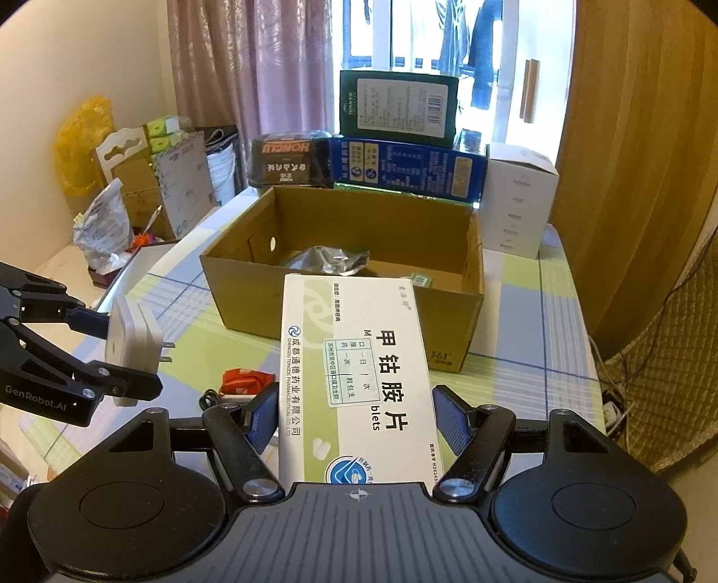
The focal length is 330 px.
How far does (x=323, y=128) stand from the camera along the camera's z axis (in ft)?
5.280

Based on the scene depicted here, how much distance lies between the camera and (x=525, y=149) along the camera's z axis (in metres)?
0.569

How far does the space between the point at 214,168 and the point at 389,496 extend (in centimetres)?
174.1

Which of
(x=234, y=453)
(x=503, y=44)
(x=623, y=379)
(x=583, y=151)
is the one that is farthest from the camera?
(x=503, y=44)

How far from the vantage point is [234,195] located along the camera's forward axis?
168.6 centimetres

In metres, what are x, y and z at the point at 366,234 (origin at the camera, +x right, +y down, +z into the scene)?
(0.018, -0.126, 0.557)

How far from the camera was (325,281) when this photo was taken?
144 mm

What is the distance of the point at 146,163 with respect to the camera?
1028 mm

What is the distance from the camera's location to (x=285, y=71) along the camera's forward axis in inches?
52.23

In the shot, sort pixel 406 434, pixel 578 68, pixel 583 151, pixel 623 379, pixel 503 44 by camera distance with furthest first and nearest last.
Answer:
pixel 503 44
pixel 623 379
pixel 583 151
pixel 578 68
pixel 406 434

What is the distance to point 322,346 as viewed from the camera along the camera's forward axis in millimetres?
127

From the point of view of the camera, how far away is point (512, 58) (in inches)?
44.22

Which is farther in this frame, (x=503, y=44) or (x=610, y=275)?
(x=503, y=44)

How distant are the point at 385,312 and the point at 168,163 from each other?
1.375 metres

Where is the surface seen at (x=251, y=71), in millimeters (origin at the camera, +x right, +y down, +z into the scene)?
(-535, -1218, 1339)

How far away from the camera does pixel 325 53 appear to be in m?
1.227

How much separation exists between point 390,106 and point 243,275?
37.4cm

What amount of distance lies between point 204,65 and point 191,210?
0.939m

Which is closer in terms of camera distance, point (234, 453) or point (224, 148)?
point (234, 453)

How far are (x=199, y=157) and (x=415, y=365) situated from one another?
1598 mm

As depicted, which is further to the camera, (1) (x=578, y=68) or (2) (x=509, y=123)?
(2) (x=509, y=123)

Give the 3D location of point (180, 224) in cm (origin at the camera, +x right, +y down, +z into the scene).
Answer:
(-76.0, -36.9, 128.0)

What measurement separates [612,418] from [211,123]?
2247 mm
